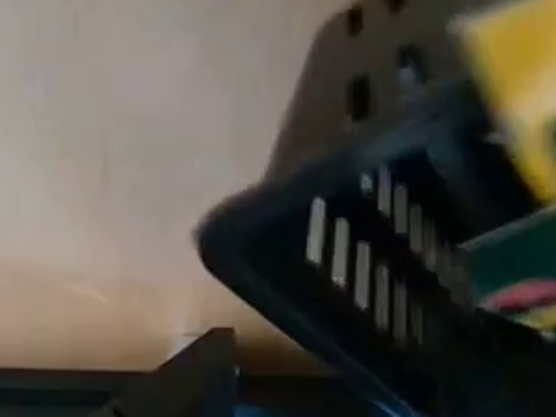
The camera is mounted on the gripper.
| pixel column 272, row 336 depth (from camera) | 18.4 cm |
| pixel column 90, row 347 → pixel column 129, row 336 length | 1.4 cm |
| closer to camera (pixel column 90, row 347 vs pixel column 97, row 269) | pixel column 97, row 269 |
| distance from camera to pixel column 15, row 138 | 13.1 cm |
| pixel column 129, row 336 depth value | 18.3 cm |
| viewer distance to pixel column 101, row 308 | 17.3 cm |
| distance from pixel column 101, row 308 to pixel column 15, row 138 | 6.1 cm |
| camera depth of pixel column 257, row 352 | 19.0 cm |
